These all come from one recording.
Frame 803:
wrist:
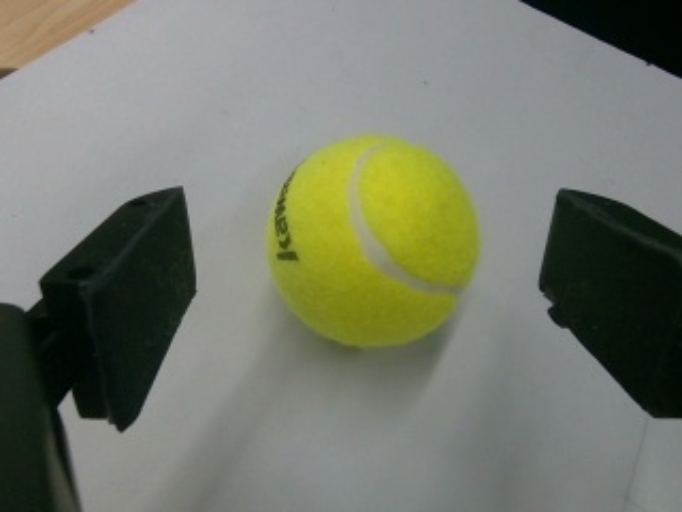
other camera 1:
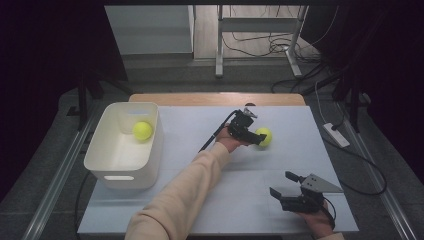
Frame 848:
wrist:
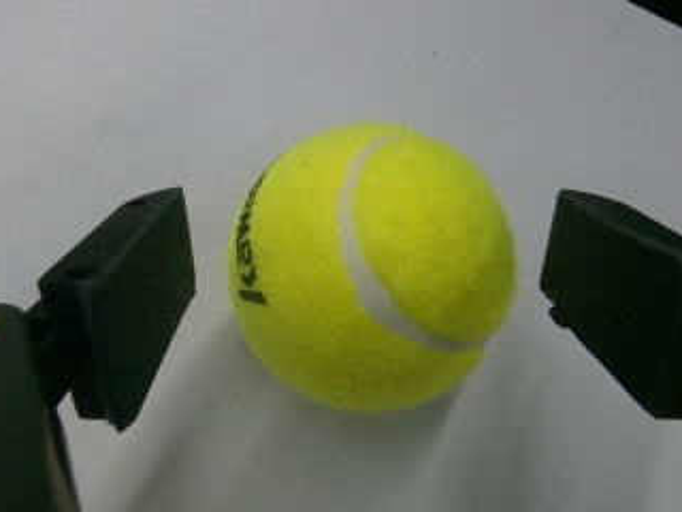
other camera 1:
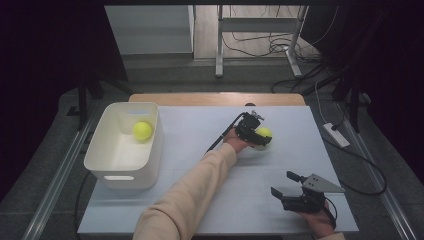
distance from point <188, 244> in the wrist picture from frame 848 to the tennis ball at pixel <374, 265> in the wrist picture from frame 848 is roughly 44 millimeters
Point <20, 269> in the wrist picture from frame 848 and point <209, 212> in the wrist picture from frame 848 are 56 millimeters apart.
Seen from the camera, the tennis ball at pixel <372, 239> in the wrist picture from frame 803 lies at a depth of 119 millimeters.
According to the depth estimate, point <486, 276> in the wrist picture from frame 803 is 191 millimeters from the camera.
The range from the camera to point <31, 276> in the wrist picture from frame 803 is 163 millimeters.
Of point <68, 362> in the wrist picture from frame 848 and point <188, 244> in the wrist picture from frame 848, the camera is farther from point <188, 244> in the wrist picture from frame 848.
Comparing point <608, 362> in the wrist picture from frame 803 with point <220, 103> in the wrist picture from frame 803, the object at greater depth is point <220, 103> in the wrist picture from frame 803.
